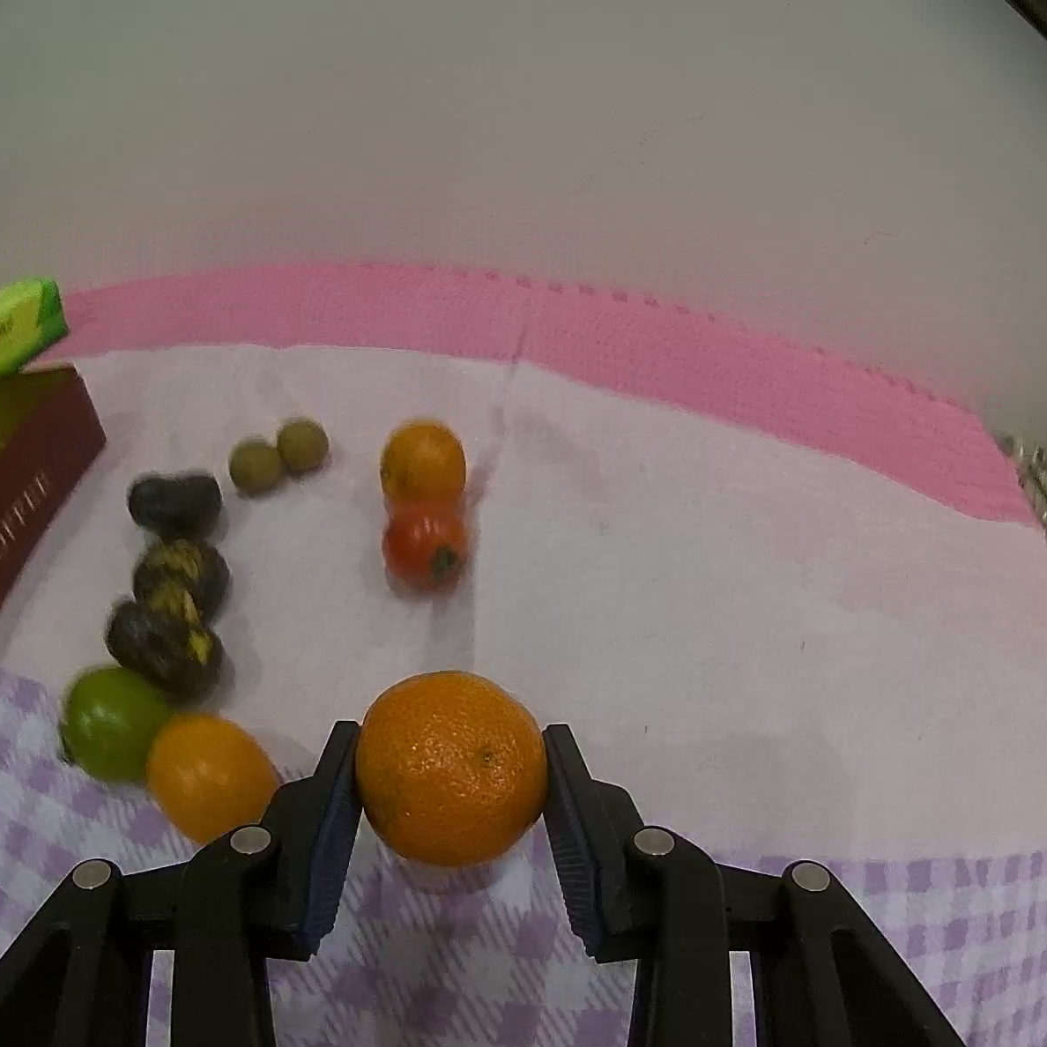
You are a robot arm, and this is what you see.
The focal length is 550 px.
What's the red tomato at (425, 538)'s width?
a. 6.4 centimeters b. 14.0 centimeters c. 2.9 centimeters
c
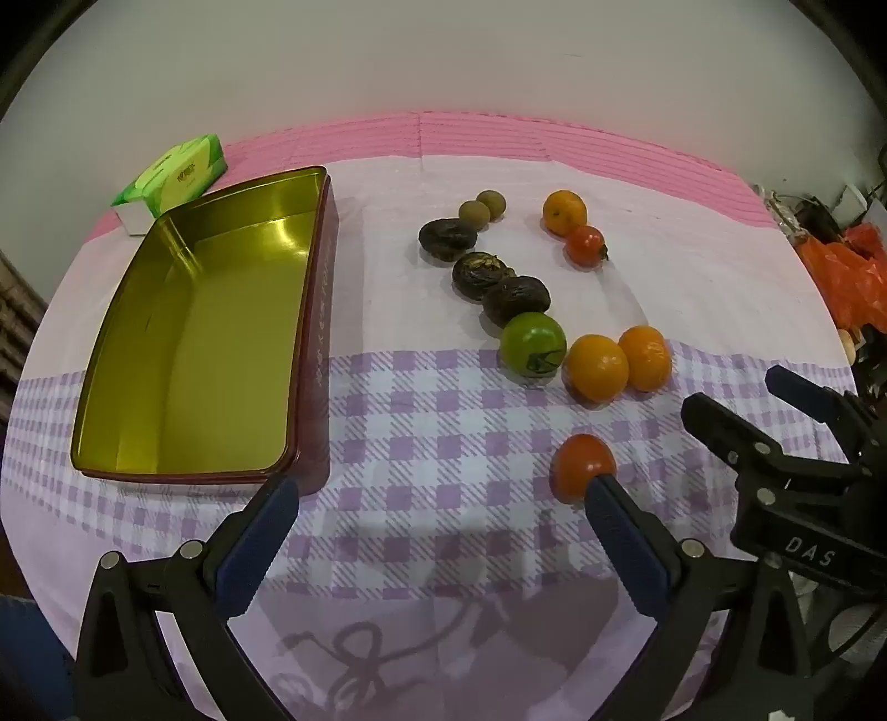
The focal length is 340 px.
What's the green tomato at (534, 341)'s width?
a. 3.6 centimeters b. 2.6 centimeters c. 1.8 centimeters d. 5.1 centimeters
a
